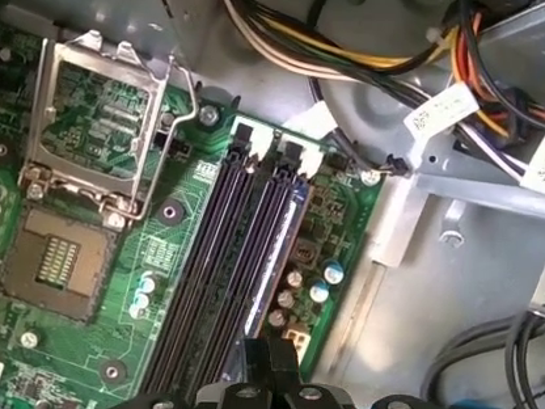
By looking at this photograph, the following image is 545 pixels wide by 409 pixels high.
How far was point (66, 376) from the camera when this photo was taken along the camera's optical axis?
219 mm

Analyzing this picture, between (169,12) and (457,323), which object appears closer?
(169,12)

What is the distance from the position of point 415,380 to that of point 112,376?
141mm

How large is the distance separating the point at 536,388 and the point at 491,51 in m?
0.166

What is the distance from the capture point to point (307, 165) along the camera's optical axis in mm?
202

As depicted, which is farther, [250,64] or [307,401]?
[250,64]

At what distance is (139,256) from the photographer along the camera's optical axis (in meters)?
0.216

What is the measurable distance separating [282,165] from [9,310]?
0.432 ft

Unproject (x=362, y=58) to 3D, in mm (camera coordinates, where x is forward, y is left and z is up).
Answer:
(217, -37, 60)

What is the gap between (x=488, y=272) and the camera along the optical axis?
0.250 m

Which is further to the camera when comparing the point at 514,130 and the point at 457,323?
the point at 457,323

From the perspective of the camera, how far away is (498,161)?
8.21 inches

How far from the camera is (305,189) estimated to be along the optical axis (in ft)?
0.702

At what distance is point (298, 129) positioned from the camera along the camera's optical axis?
22.1cm

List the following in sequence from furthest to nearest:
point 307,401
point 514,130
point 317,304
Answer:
point 317,304 > point 514,130 > point 307,401

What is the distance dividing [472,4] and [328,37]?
6.8cm

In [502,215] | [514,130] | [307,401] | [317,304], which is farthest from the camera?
[502,215]

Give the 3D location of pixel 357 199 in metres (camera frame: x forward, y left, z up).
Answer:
(0.223, -0.035, 0.002)

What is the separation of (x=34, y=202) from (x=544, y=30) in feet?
0.627

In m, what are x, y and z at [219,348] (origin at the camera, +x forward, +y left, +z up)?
(0.218, 0.023, -0.061)

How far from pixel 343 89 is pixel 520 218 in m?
0.103

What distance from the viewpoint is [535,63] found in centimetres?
18.1

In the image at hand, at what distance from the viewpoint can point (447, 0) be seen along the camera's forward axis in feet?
0.750
